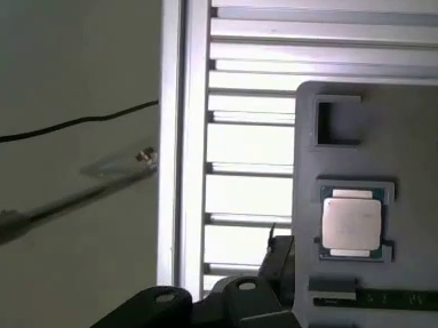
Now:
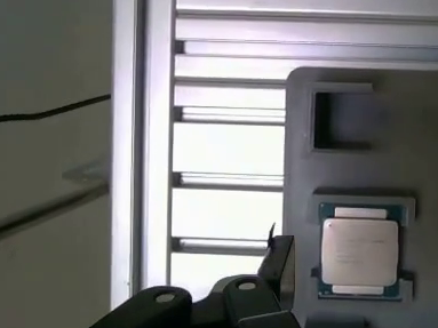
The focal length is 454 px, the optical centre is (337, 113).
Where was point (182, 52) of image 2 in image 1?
[214, 68]
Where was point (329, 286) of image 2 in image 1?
[328, 250]
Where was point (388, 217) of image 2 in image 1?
[373, 197]
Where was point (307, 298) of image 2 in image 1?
[310, 261]
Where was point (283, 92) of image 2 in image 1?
[293, 100]
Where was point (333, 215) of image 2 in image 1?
[331, 195]
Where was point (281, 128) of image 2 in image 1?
[292, 128]
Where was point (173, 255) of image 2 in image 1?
[206, 227]
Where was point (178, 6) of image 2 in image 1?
[212, 32]
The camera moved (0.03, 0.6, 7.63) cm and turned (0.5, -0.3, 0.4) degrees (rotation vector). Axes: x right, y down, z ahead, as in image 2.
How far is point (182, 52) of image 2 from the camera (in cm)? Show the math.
Same point in image 1: (214, 68)
Lens distortion: small
With the camera's turn undone = (214, 68) rotated by (-0.5, 0.3, -0.4) degrees = (216, 73)
Shift in x = 216 - 182 = 34 px
Pixels from centre = 216 - 337 = -121 px
Depth = (focal length * move right - pixels from centre * move ahead) / shift = (454 * 0.03 - (-121) * 7.63) / 34 = (13.62 - (-923.23)) / 34 = 936.85 / 34 = 27.6 cm
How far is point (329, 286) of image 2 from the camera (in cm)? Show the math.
Same point in image 1: (328, 250)
Lens distortion: small
With the camera's turn undone = (328, 250) rotated by (-0.5, 0.3, -0.4) degrees = (331, 254)
Shift in y = 254 - 286 = -32 px
Pixels from centre = 254 - 113 = 141 px
Depth = (focal length * move down - pixels from centre * move ahead) / shift = (454 * 0.6 - 141 * 7.63) / (-32) = (272.4 - 1075.83) / (-32) = -803.43 / (-32) = 25.1 cm
